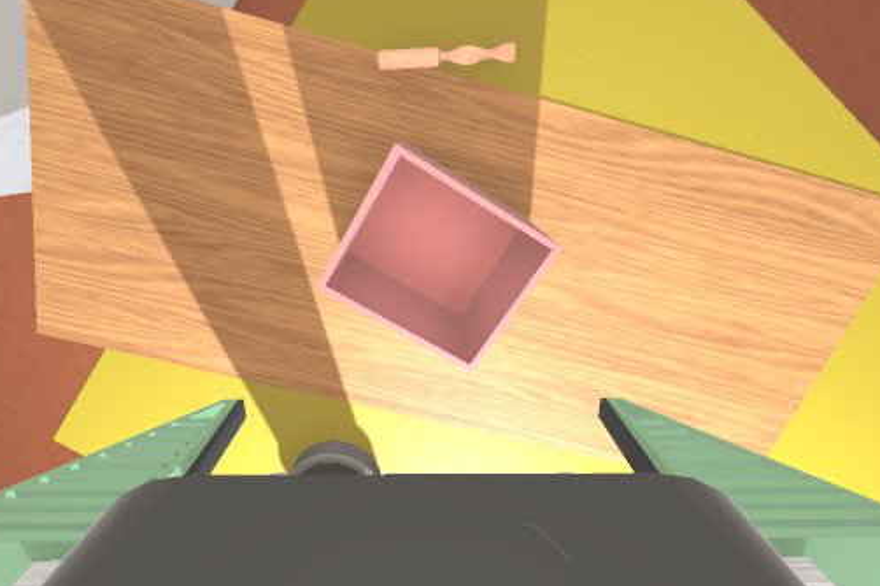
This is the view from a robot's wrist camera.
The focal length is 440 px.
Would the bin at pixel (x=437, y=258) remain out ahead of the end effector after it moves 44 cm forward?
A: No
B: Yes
A

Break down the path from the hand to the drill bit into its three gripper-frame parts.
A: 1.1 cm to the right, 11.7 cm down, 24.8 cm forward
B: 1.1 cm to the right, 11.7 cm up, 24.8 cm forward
B

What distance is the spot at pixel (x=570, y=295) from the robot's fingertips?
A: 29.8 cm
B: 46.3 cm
A

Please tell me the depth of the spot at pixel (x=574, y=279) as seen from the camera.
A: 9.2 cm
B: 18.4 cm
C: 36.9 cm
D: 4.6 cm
C

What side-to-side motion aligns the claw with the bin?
1.3 cm to the right

